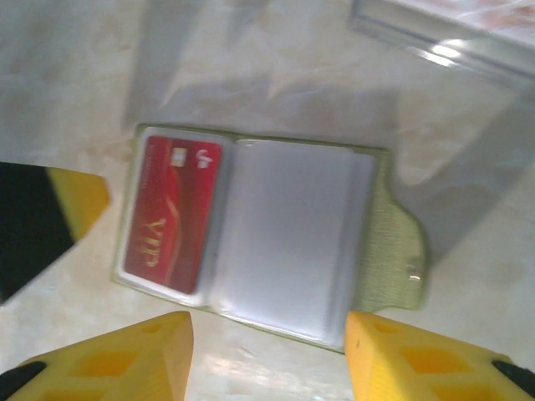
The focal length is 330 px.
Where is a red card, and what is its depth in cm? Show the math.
Position in the image: (179, 170)
Edge pixels: (158, 283), (185, 139)
Apparent size = sqrt((185 - 158)**2 + (283 - 139)**2) = 147 px
Real size ~ 8.6 cm
Distance from the camera = focal length * real size / apparent size = 330 * 8.6 / 147 = 19.3 cm
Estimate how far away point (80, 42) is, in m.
0.240
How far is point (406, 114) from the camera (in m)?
0.164
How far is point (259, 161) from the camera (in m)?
0.176
